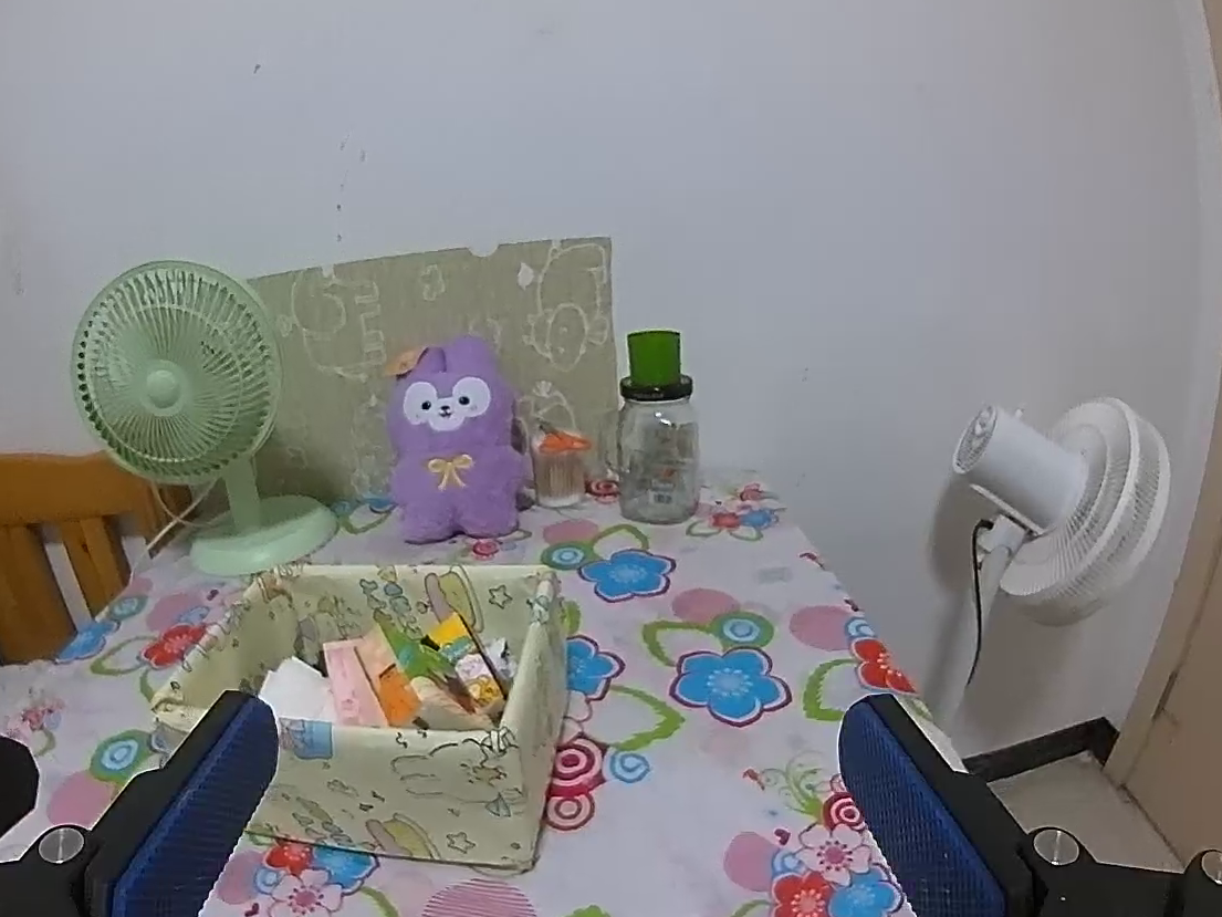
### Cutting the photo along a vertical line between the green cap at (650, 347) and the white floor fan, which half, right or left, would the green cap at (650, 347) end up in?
left

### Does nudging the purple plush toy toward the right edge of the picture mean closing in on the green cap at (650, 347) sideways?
yes

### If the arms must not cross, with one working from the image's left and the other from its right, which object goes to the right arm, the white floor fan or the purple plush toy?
the white floor fan

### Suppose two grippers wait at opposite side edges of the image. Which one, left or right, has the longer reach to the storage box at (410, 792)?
right

